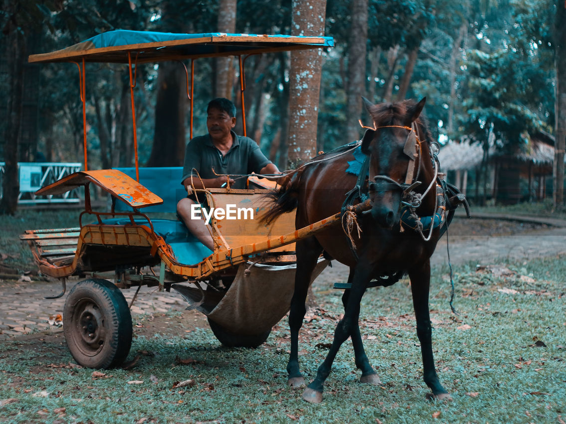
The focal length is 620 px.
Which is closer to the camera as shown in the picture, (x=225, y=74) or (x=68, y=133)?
(x=225, y=74)

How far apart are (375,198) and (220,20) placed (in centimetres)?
794

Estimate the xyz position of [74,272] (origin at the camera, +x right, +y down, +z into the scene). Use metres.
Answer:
(-1.93, 0.56, 5.71)

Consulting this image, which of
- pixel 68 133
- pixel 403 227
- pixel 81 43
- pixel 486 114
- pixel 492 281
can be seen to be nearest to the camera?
pixel 403 227

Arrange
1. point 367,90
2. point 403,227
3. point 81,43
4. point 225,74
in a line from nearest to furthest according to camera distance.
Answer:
1. point 403,227
2. point 81,43
3. point 225,74
4. point 367,90

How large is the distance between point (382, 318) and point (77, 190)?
67.3ft

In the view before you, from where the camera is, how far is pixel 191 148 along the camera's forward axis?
5669 mm

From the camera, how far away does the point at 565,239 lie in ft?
48.5

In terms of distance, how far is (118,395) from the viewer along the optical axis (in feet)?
14.5

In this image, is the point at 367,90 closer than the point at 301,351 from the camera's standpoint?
No

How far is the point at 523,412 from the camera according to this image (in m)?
4.08

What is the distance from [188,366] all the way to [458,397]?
2254 millimetres

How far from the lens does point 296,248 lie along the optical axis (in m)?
5.09

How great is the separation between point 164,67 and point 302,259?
1183cm

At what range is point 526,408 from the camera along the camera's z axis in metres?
4.16

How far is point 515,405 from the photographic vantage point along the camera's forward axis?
4.23m

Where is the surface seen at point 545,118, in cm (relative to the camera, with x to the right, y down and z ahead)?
(1288, -462, 3075)

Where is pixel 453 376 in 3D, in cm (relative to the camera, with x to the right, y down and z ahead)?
(138, 133, 505)

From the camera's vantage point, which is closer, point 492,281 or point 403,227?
point 403,227

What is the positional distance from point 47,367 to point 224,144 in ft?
8.28

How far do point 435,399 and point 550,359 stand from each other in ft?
5.70

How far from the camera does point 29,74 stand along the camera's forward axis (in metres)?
19.7

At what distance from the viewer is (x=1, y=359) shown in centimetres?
532
